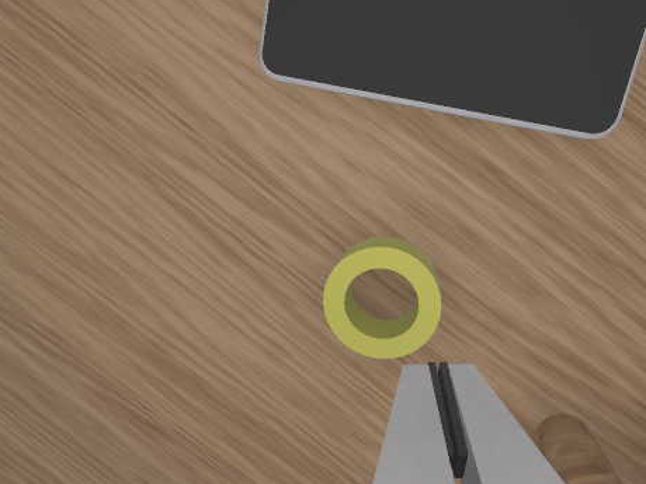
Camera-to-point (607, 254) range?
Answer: Point (607, 254) is at a depth of 6.3 inches.
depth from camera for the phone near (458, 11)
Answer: In camera coordinates, the phone near (458, 11) has a depth of 5.7 inches.
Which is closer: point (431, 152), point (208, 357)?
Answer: Between point (208, 357) and point (431, 152), the nearer to the camera turns out to be point (431, 152).
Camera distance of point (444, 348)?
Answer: The depth at point (444, 348) is 7.4 inches.
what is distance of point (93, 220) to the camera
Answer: The depth of point (93, 220) is 8.5 inches.
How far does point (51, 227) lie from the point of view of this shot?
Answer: By my estimate, point (51, 227) is 8.8 inches from the camera.
